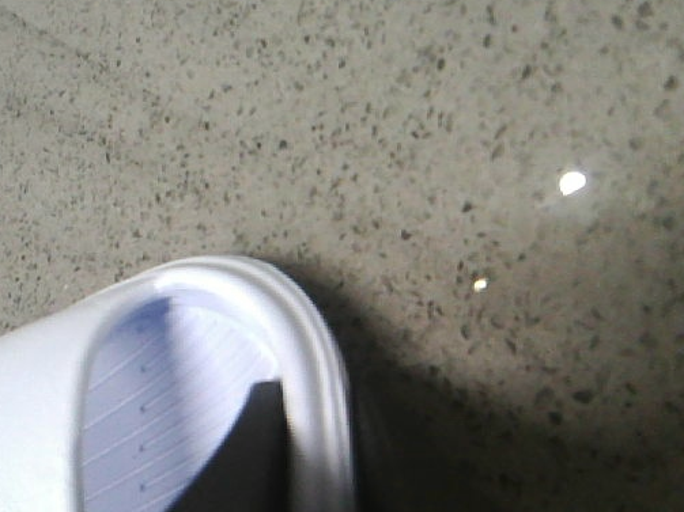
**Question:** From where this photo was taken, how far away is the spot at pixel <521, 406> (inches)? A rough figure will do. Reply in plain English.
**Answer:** The spot at pixel <521, 406> appears at a camera distance of 5 inches.

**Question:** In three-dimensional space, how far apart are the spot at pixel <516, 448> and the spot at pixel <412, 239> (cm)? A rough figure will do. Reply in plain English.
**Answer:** Straight-line distance, the spot at pixel <516, 448> to the spot at pixel <412, 239>: 4 centimeters.

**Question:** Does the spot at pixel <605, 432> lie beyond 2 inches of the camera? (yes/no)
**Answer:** Yes

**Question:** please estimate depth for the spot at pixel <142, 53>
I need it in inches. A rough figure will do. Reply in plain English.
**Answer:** The spot at pixel <142, 53> sits 8 inches from the camera.

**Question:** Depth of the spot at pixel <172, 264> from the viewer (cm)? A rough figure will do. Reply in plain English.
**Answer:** The spot at pixel <172, 264> is at a depth of 16 centimeters.

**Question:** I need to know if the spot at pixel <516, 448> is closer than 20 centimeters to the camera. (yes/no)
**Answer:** Yes

